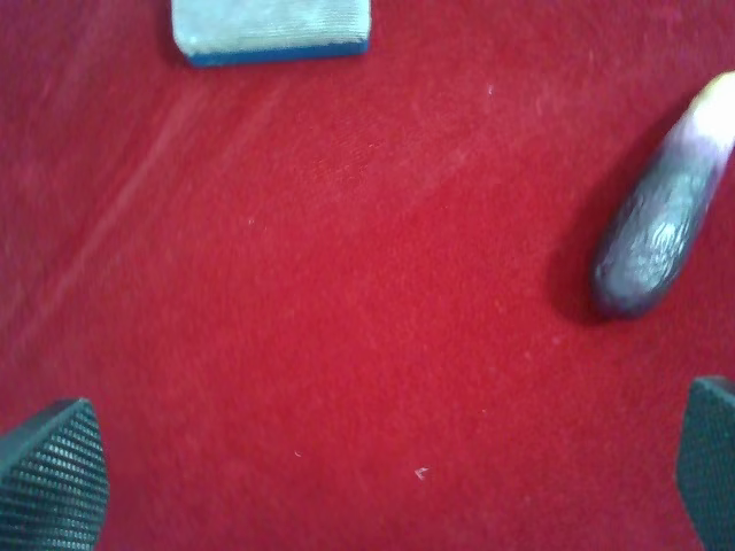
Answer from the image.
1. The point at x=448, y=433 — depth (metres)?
0.375 metres from the camera.
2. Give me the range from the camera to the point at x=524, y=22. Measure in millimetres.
Approximately 423 millimetres.
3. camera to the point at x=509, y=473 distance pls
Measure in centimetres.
Roughly 37.0 centimetres from the viewpoint.
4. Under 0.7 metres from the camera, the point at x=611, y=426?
Yes.
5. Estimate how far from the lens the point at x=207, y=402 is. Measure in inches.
Roughly 15.0 inches.
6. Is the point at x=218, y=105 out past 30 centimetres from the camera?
Yes.
